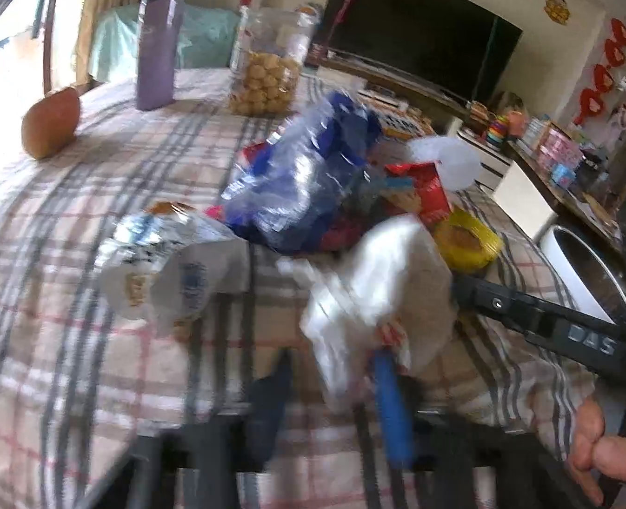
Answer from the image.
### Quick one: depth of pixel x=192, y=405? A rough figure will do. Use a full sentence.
The distance between the camera and pixel x=192, y=405 comes out to 122 mm.

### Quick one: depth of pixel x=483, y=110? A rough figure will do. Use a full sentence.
The distance between the camera and pixel x=483, y=110 comes out to 1403 mm.

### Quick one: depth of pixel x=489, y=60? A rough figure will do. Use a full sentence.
The distance between the camera and pixel x=489, y=60 comes out to 1204 mm.

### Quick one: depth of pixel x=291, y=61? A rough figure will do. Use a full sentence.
The distance between the camera and pixel x=291, y=61 comes out to 321 mm.

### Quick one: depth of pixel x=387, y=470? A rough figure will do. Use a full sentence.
The distance between the camera and pixel x=387, y=470 comes out to 113 mm.

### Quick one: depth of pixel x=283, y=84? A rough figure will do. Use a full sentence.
The distance between the camera and pixel x=283, y=84 comes out to 343 mm.

